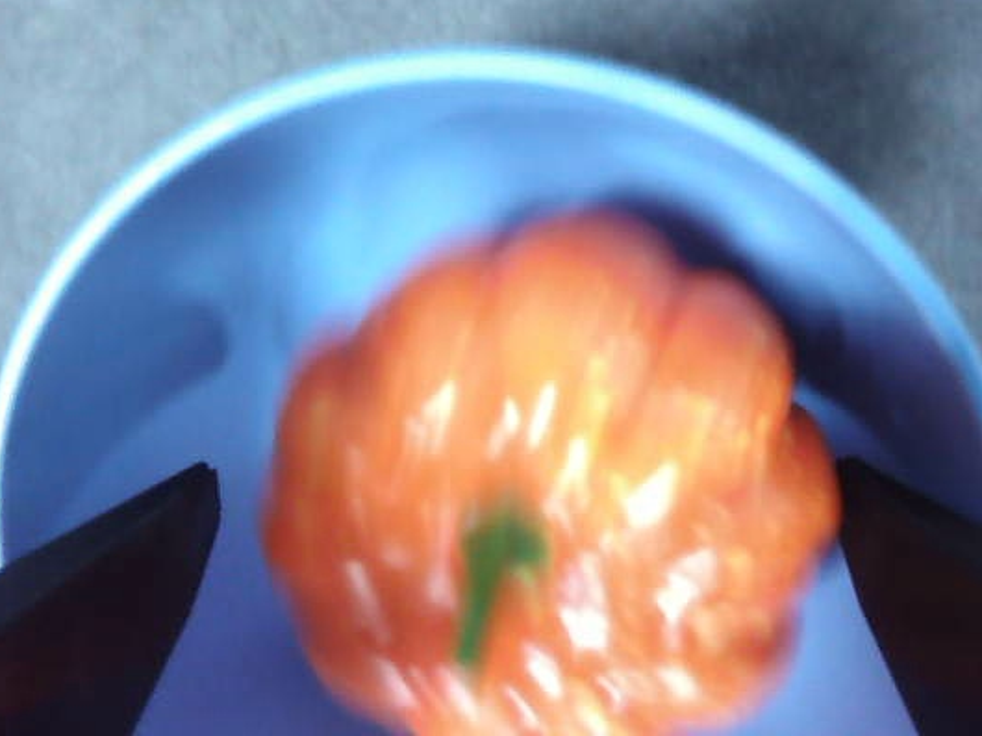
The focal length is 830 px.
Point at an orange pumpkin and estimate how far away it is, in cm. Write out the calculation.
Location: (553, 518)
Opposite edges: (272, 477), (832, 472)
Size in the image = √((832 - 272)² + (477 - 472)²) = 560 px
Physical size ≈ 7.5 cm
Depth = focal length × physical size / size in the image = 830 × 7.5 / 560 = 11.1 cm
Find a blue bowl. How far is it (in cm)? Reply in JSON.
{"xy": [269, 225], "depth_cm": 13.0}
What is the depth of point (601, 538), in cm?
10.5
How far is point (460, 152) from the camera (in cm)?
12.8
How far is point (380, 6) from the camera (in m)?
0.15
